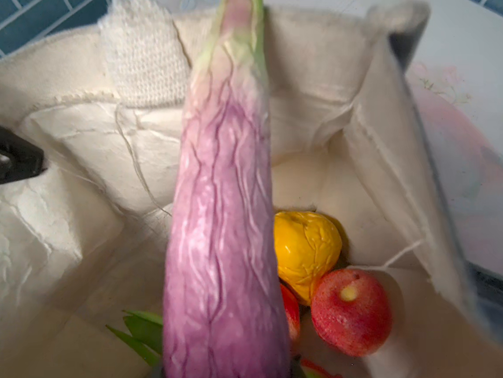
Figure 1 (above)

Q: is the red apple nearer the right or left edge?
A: right
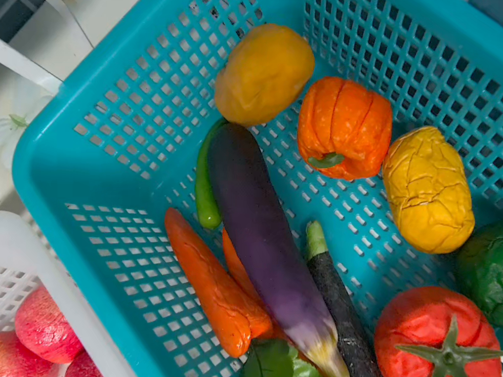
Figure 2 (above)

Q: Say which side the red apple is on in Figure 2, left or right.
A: left
